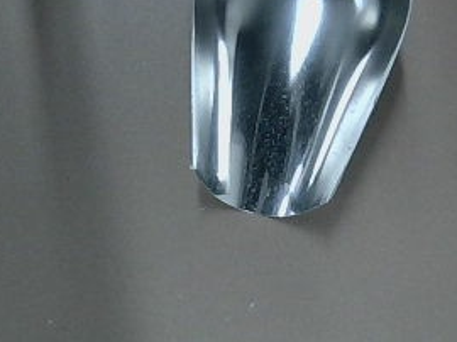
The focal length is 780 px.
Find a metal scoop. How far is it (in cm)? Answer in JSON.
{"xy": [297, 51], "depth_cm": 36.3}
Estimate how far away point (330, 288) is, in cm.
38.7
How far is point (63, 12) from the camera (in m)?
0.386
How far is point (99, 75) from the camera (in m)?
0.386
